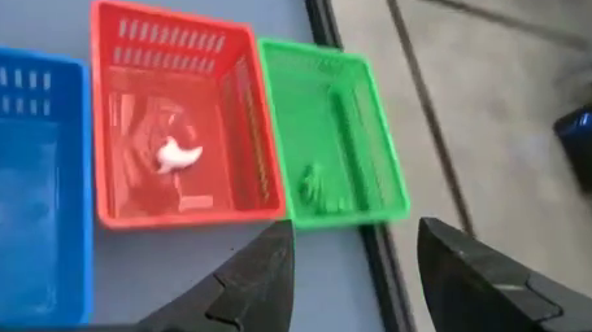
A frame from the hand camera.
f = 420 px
Which is nearer to us in this shot, the green basket located at <334, 134> or point <135, 212>?

point <135, 212>

Give me the range from the camera to point <194, 297>. [inches] Roughly is fine.

3 inches

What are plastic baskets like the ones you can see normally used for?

Holding and organising small items

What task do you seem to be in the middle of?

I seem to be sorting small objects into coloured containers.

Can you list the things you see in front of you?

Blue, red and green baskets, a small white object, a small green object, and gripper fingers

Tell me the distance from the viewpoint to point <73, 217>. [inches] Roughly is fine.

9 inches

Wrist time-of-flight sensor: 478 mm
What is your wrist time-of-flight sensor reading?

My wrist time-of-flight sensor reads 478 mm.

Let me know the depth of point <501, 16>. [inches] Roughly is fine.

105 inches

